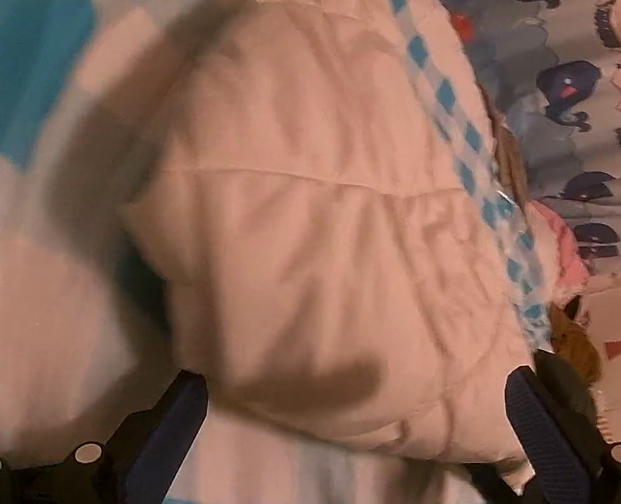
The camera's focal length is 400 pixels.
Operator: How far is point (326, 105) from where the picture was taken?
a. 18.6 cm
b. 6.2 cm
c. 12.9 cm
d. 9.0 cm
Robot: c
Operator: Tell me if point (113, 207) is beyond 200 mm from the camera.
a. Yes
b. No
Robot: b
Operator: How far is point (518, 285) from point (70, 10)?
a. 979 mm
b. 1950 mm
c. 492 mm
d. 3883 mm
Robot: a
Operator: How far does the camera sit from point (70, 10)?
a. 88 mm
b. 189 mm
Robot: a
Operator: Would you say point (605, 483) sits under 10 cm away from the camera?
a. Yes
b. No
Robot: a
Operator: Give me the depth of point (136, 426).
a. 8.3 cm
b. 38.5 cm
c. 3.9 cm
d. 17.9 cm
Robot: a
